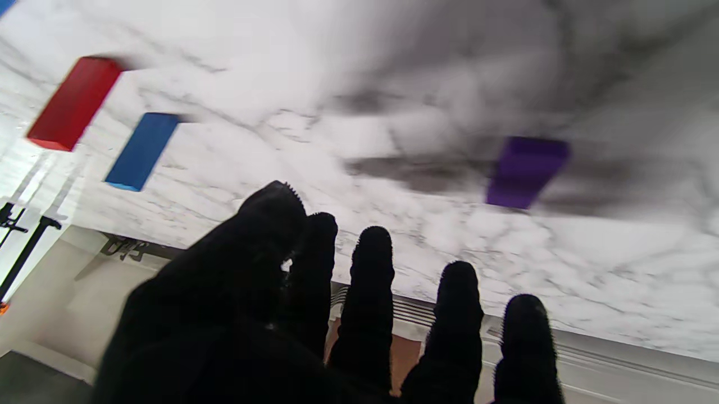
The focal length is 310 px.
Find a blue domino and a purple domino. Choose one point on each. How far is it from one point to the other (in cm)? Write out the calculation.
Blue domino: at (128, 175), depth ≈ 14.9 cm
Purple domino: at (532, 159), depth ≈ 11.1 cm
Gap in the image plane ≈ 17.5 cm
Depth gap = 14.9 − 11.1 = 3.8 cm
Straight-line distance = √(gap in the image plane² + depth gap²) = √(17.5² + 3.8²) = 17.9 cm
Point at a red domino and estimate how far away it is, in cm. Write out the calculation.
Location: (68, 113)
Edges: (45, 148), (104, 58)
Apparent span = √((104 − 45)² + (148 − 58)²) = 108 px
Physical span ≈ 4.4 cm
Distance = focal length × physical span / apparent span = 310 × 4.4 / 108 = 12.6 cm
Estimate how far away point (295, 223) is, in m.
0.084
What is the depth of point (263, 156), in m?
0.178
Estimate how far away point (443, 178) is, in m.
0.149
